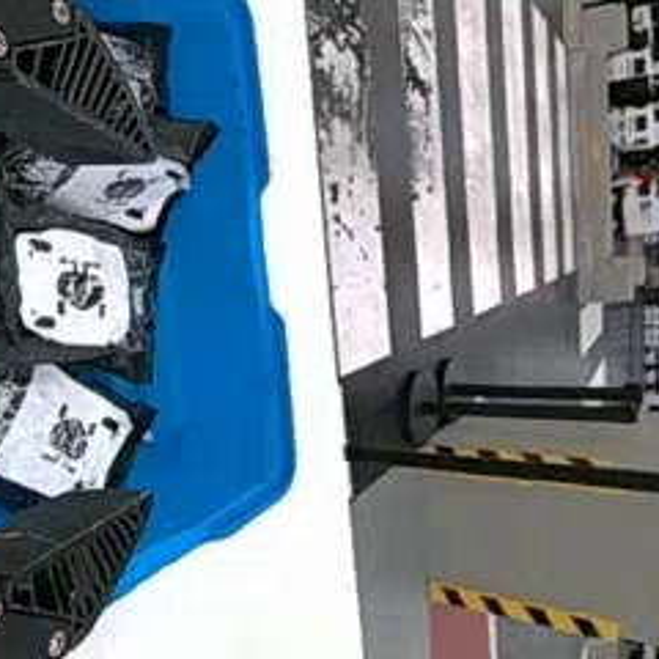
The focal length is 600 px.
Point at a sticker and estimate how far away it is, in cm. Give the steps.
Pixel: (70, 267)
Edge pixels: (69, 231), (77, 343)
Size in pixels = sqrt((77 - 69)^2 + (343 - 231)^2) = 112 px
Actual size: about 5.5 cm
Distance = focal length * actual size / size in pixels = 600 * 5.5 / 112 = 29.5 cm
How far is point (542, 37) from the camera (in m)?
4.913
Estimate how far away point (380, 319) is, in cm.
231.8
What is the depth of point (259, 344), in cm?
38.0
